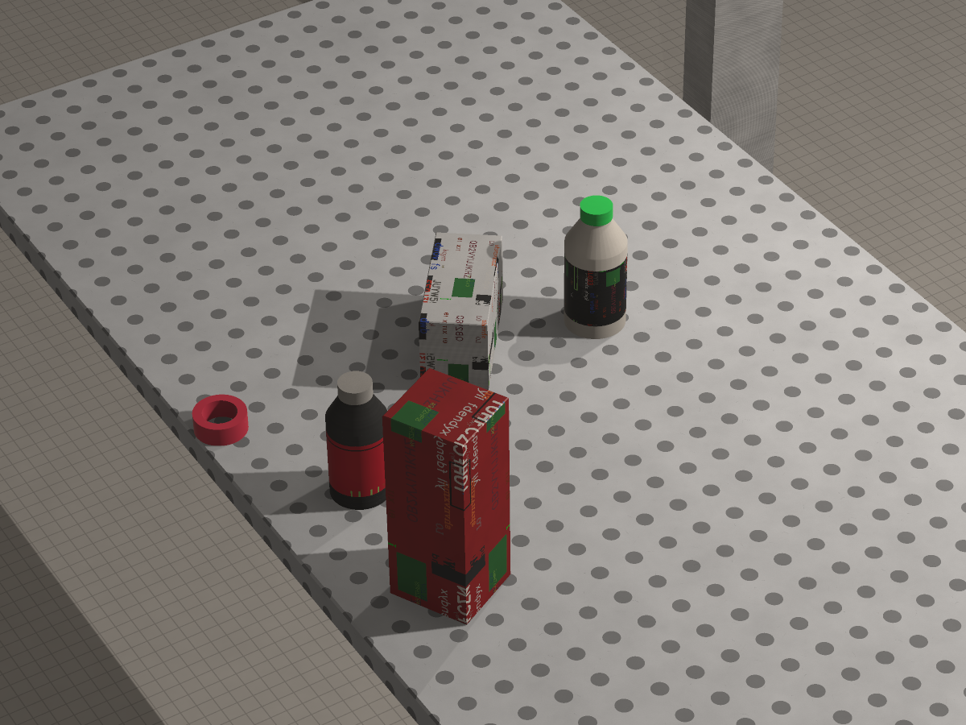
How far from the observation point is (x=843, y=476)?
2568 millimetres

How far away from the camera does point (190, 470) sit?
373.6 centimetres

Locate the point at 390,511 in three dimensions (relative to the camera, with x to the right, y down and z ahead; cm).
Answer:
(-7.6, 12.1, 239.9)

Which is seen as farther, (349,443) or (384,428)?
(349,443)

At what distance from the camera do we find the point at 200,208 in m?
2.890

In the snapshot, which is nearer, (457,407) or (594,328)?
(457,407)

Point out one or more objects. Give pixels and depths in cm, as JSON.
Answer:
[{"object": "bottle", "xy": [356, 444], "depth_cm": 249.5}]

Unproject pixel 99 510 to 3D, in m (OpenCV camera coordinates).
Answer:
(-0.481, 0.185, 3.678)

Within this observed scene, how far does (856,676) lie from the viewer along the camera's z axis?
2378mm

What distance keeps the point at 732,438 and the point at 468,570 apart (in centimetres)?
33.2

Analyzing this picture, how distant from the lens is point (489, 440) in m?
2.348

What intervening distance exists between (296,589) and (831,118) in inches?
48.77

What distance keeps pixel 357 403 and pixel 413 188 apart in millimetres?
477

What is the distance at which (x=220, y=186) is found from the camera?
114.89 inches

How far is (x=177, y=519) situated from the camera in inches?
144.19

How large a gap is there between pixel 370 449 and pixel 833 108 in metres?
1.998

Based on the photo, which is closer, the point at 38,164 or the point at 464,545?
the point at 464,545

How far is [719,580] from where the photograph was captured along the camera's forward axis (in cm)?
246.8
